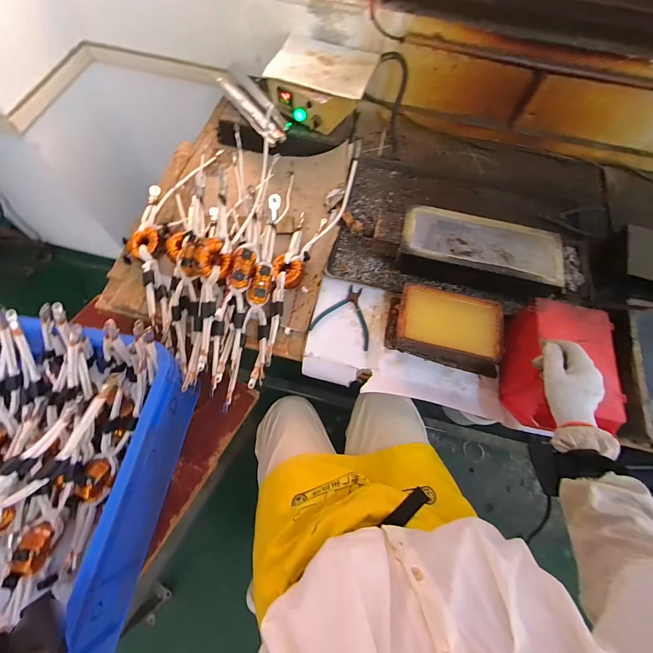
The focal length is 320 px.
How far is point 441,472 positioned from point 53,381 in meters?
0.76

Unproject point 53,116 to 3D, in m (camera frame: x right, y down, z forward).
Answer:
(-0.876, -0.672, 1.025)

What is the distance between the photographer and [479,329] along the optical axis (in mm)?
650

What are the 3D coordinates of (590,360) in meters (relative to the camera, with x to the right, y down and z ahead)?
(0.406, 0.052, 0.492)

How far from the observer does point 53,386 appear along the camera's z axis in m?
0.59

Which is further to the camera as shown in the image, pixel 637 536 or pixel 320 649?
pixel 637 536

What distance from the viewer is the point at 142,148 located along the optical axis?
4.353 feet

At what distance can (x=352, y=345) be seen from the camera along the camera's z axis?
0.67m

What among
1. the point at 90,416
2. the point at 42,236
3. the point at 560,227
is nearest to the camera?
the point at 90,416

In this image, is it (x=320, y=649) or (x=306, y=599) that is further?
(x=306, y=599)

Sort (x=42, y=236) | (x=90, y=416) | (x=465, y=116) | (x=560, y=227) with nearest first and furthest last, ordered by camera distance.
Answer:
(x=90, y=416) → (x=560, y=227) → (x=465, y=116) → (x=42, y=236)

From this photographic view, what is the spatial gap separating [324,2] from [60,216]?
4.162 feet

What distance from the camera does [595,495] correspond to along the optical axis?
1.259ft

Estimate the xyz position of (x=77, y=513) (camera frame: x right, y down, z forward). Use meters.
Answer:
(-0.480, 0.361, 0.615)

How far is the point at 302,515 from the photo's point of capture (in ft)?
1.78

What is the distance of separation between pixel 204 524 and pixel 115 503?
811 mm

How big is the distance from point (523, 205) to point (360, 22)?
0.65 metres

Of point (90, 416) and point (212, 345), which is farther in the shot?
point (212, 345)

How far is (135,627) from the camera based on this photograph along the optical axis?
1005mm

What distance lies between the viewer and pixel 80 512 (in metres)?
0.61

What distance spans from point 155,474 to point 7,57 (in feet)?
3.79

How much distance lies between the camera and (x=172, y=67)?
106.2 cm

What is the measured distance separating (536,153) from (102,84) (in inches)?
59.02
